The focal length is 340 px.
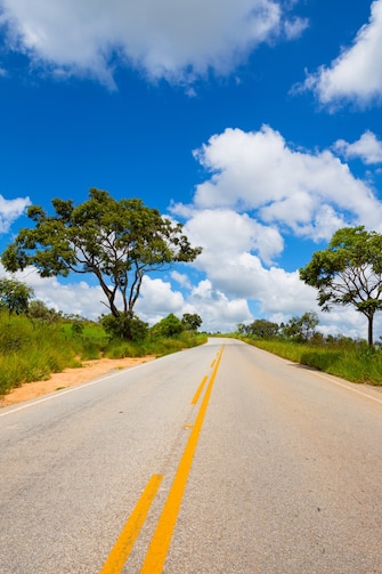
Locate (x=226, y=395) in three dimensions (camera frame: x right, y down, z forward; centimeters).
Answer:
(93, 285, 889)

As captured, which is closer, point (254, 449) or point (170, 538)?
point (170, 538)

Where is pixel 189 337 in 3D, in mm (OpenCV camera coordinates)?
(-130, 7537, 50874)

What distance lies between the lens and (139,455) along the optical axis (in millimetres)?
4385

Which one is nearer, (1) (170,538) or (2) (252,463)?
(1) (170,538)

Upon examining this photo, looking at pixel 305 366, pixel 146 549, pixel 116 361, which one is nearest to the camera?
pixel 146 549

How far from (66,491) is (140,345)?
78.6 feet

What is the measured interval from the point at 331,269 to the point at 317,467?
1552 cm

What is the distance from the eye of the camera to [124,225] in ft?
84.3

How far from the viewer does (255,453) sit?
14.8 ft

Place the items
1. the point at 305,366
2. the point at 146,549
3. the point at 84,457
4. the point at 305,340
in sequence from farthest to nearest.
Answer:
the point at 305,340
the point at 305,366
the point at 84,457
the point at 146,549

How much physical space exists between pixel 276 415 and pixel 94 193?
24.1 meters

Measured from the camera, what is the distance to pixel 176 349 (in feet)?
112

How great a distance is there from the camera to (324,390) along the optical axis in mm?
9993

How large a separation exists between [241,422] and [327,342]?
19229 mm

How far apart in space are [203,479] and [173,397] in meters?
4.88

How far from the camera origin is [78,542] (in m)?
2.55

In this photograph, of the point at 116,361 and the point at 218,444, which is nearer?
the point at 218,444

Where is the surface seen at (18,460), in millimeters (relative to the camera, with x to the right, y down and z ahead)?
(-2165, 2191, 4321)

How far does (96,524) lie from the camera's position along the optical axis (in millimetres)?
2802

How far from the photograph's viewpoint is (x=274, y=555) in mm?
2378

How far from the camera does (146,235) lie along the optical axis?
90.1 ft

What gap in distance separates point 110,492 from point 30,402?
19.7 feet
